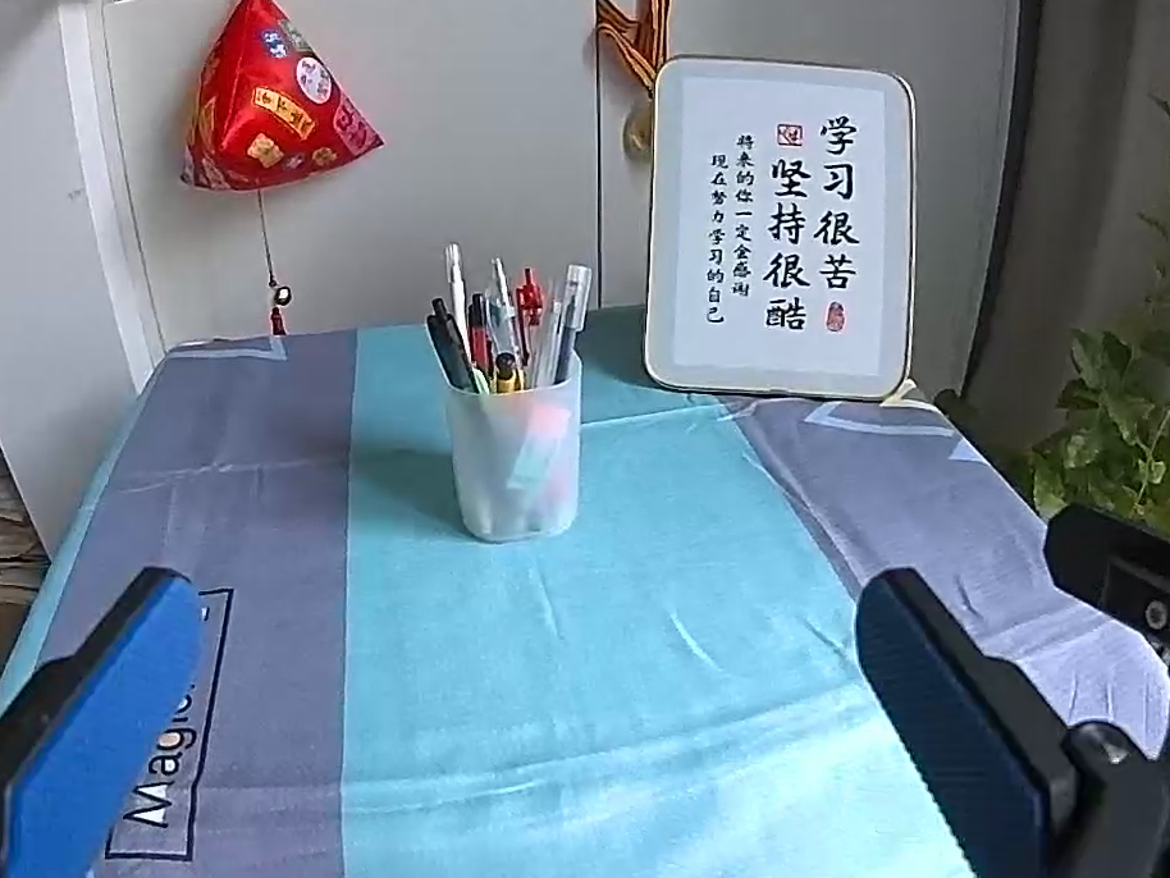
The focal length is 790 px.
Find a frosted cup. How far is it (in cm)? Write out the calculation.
Location: (510, 442)
Endpoints: (453, 460), (578, 444)
Size in the image = sqrt((578 - 453)^2 + (460 - 444)^2) = 126 px
Physical size: about 6.4 cm
Depth = focal length * physical size / size in the image = 790 * 6.4 / 126 = 40.1 cm
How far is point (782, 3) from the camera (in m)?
0.753
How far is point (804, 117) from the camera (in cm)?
51.8
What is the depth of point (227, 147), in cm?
59.4
